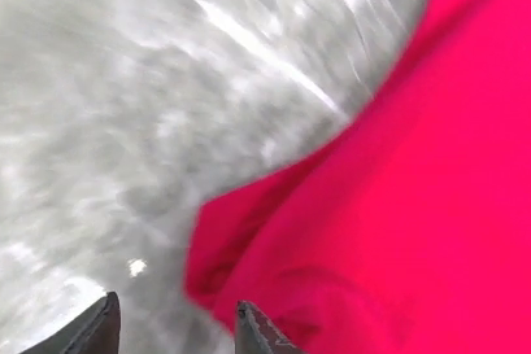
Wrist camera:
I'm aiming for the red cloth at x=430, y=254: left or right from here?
right
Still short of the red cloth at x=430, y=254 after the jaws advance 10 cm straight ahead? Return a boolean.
false
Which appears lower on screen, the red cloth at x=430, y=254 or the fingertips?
the fingertips
